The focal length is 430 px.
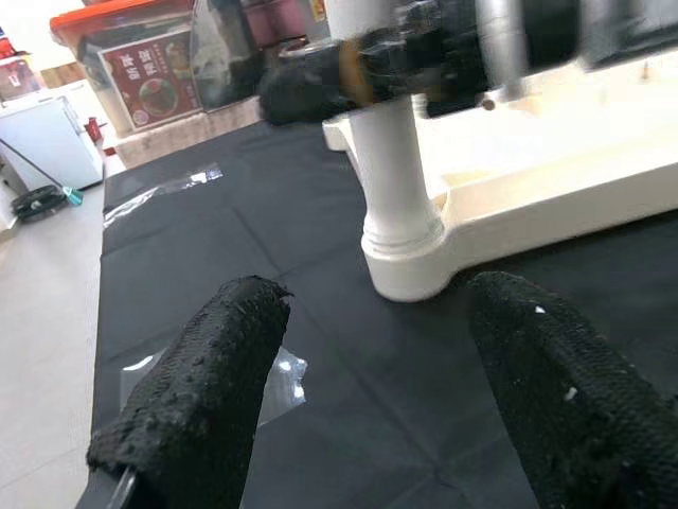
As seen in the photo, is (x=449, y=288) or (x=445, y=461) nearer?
(x=445, y=461)

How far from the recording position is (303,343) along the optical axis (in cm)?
27.6

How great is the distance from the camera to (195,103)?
1073 mm

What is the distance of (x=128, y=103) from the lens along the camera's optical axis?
1.025 meters

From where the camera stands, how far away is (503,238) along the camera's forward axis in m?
0.282

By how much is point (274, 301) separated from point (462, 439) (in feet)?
0.465

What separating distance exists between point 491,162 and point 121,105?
0.957 meters

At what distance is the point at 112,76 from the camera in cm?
99.4

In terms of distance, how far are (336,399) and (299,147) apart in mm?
440

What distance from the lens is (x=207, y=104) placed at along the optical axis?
3.499ft

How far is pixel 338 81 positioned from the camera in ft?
0.608

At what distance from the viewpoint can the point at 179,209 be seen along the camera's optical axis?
53.0cm

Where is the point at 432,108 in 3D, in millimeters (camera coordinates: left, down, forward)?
(-42, -66, 193)

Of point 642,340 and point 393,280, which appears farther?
point 393,280

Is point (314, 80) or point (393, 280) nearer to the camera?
point (314, 80)

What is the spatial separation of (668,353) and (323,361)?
0.581 feet

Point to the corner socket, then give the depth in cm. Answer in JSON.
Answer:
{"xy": [403, 256], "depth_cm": 27.4}

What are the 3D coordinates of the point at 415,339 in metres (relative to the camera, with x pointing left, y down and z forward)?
(-0.045, 0.051, 0.254)
